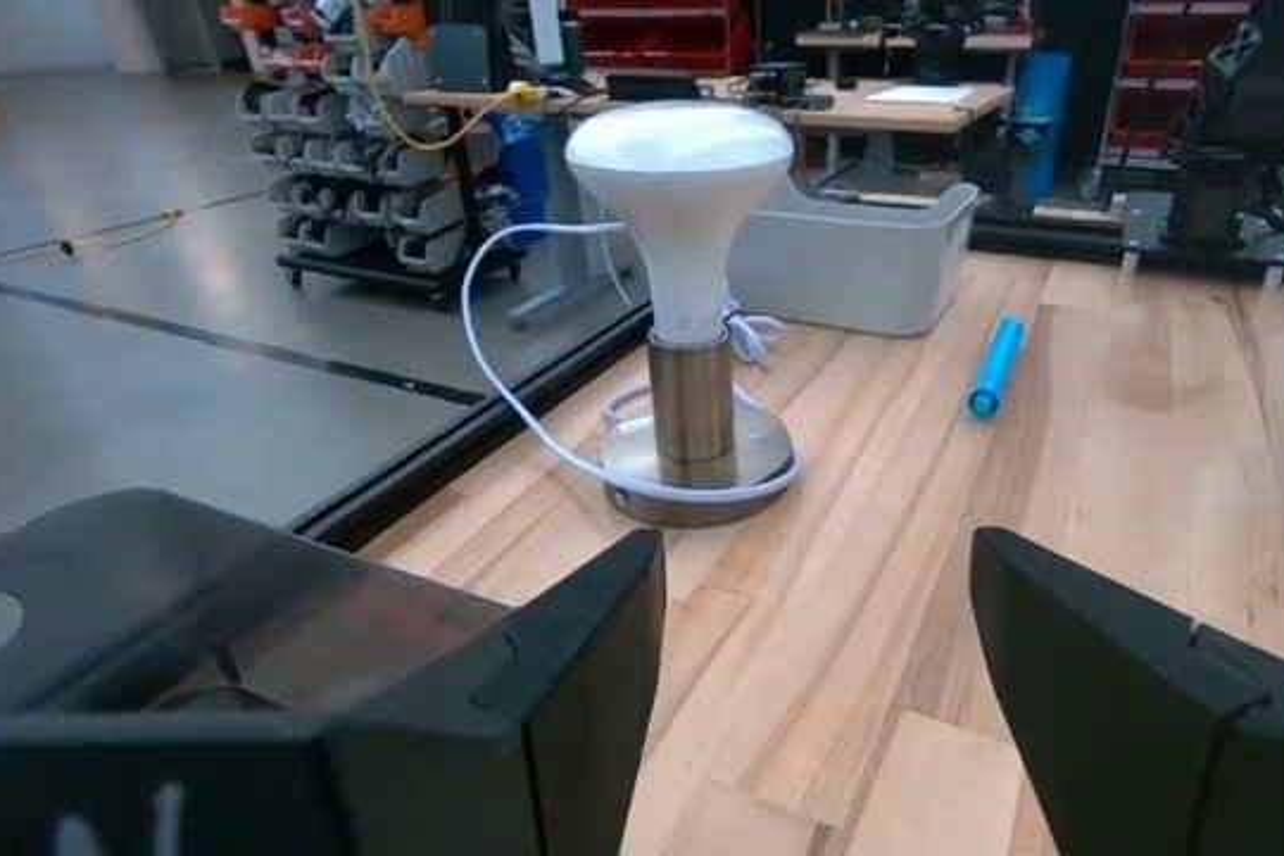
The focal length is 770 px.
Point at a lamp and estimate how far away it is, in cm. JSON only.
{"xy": [683, 162], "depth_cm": 29.2}
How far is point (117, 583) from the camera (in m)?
0.247
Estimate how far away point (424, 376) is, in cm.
254.9
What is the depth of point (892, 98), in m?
2.241
